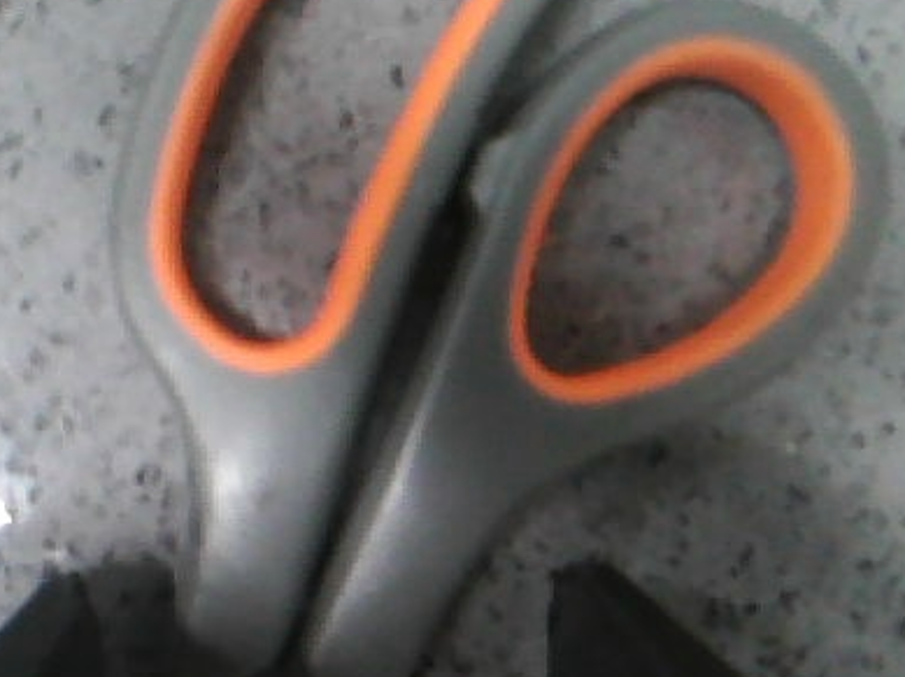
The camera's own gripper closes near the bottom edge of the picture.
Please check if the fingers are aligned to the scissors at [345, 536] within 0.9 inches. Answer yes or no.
yes
